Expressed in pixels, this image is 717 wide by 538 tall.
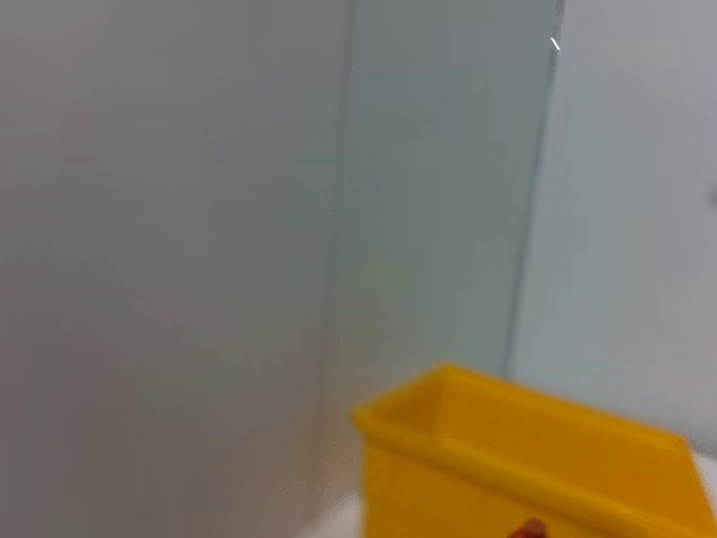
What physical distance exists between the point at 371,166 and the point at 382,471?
21.3 cm

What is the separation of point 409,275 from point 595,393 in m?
0.358

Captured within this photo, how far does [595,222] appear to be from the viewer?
0.801 metres

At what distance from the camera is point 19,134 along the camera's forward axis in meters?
0.292

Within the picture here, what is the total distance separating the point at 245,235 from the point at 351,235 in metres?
0.113

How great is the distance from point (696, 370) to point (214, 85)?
62.4 cm

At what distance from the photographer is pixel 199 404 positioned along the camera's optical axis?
1.344 feet

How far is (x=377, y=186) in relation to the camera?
527mm

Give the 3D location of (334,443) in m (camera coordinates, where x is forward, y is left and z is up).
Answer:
(0.545, 0.019, -0.135)

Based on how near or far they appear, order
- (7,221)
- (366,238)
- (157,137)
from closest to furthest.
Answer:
(7,221) < (157,137) < (366,238)

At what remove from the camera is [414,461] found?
17.67 inches

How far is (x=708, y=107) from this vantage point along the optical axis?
2.394ft

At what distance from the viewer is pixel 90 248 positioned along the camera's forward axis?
0.330 meters

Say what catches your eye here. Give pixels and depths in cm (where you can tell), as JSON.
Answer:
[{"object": "yellow trash can", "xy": [532, 456], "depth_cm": 53.8}, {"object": "orange", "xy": [528, 536]}]

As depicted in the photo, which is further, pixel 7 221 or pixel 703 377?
pixel 703 377

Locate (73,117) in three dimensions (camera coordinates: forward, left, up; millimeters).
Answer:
(311, 124, 66)

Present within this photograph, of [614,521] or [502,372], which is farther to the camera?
[502,372]

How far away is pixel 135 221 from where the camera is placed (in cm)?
34.8
